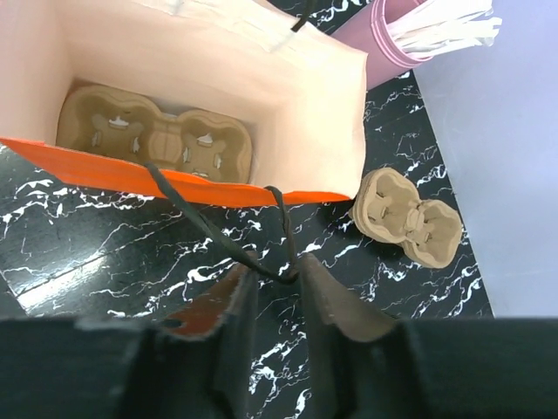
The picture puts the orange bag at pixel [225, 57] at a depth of twenty-nine centimetres.
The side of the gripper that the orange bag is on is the left.
